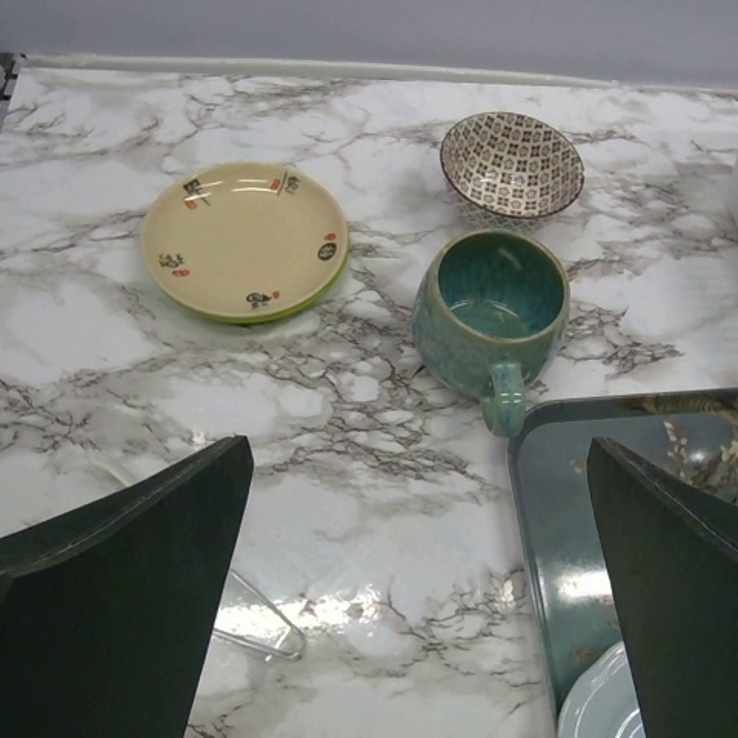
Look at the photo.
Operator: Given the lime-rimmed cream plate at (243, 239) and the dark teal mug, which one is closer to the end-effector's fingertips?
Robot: The dark teal mug.
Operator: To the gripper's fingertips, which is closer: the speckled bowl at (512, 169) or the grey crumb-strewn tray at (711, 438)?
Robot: The grey crumb-strewn tray.
